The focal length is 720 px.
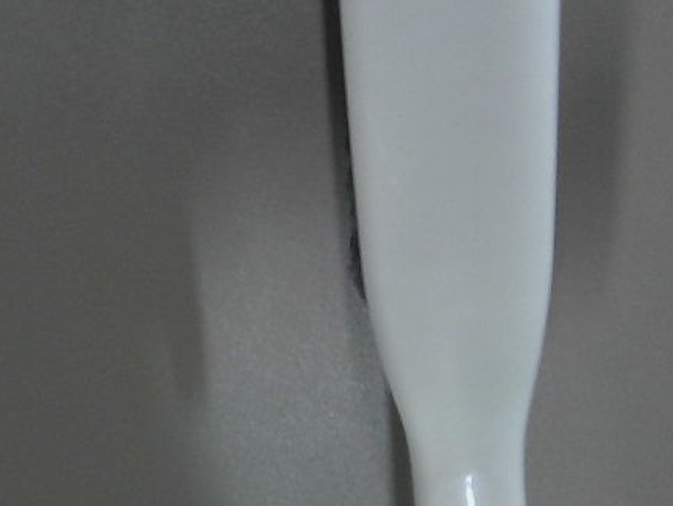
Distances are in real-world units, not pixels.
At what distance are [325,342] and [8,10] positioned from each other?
4.61 inches

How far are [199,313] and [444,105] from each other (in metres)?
0.09

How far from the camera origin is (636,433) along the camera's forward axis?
8.51 inches

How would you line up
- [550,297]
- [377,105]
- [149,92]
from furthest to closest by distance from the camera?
1. [550,297]
2. [149,92]
3. [377,105]

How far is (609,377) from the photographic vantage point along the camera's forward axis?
0.21 meters

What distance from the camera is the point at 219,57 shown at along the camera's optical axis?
18.0 centimetres

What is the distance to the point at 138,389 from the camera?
0.20 meters

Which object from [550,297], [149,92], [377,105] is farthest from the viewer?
[550,297]

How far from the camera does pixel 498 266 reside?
0.489 feet

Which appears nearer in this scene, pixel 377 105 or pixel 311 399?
pixel 377 105

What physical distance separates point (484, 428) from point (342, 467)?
70 millimetres

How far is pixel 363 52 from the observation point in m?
0.14

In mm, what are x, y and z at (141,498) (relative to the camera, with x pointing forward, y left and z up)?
(213, 58, -74)

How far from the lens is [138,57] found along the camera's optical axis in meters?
0.18

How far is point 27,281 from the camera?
0.633 feet

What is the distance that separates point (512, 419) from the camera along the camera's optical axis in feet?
0.52

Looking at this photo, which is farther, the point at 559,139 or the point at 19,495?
the point at 19,495

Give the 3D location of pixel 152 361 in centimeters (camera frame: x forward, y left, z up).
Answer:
(20.1, 5.2, -3.1)

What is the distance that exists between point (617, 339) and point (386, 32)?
11.9 cm

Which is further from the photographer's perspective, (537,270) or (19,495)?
(19,495)

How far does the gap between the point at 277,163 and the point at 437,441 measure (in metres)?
0.08

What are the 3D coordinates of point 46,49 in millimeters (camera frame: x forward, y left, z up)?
(177, 71, 50)

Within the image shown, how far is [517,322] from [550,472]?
88 mm
